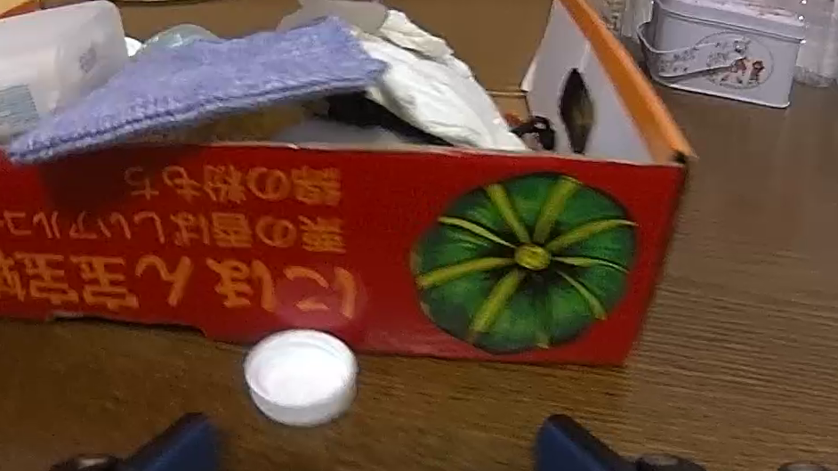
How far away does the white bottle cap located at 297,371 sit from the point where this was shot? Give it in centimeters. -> 18.0 centimeters
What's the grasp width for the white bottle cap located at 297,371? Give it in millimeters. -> 30 millimeters
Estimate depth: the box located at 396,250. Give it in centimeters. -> 17.3 centimeters
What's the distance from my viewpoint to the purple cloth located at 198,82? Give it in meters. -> 0.154 meters
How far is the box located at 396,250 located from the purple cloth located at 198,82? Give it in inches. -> 2.6 inches
